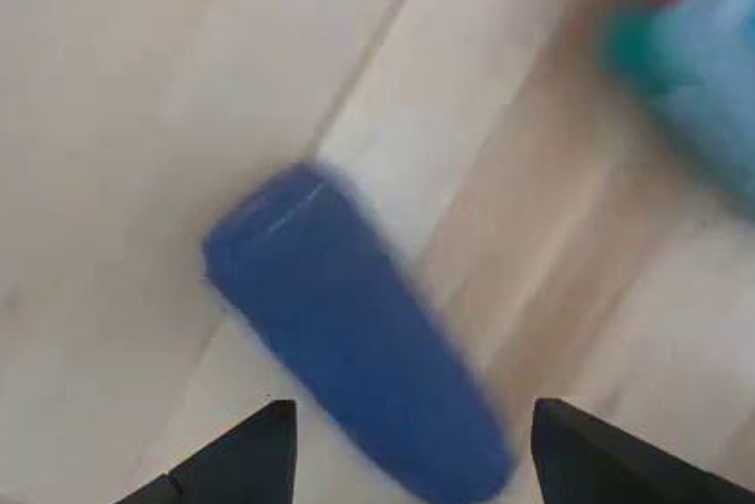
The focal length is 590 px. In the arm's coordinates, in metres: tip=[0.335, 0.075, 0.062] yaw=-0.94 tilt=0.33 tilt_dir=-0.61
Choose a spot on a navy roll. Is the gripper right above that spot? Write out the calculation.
Navy roll: at (358, 360)
Going straight down, the gripper lands at: (347, 350)
Gap right in the picture ≈ 0.003 m
Gap up in the picture ≈ -0.003 m
Picture right, in the arm's axes = (cos(yaw), sin(yaw)) = (cos(-0.94), sin(-0.94)) = (0.590, -0.808)
Picture up, in the arm's axes = (-sin(yaw), cos(yaw)) = (0.808, 0.590)
Move = gap right × picture right + gap up × picture up = 0.003 × (0.590, -0.808) + (-0.003) × (0.808, 0.590) = (-0.001, -0.004) m
New position = tip + move = (0.335, 0.075) + (-0.001, -0.004) = (0.334, 0.071) m
Length of the move = √((-0.001)² + (-0.004)²) = 0.004 m
Lined up (within 0.02 m)? 0.004 < 0.02, so yes
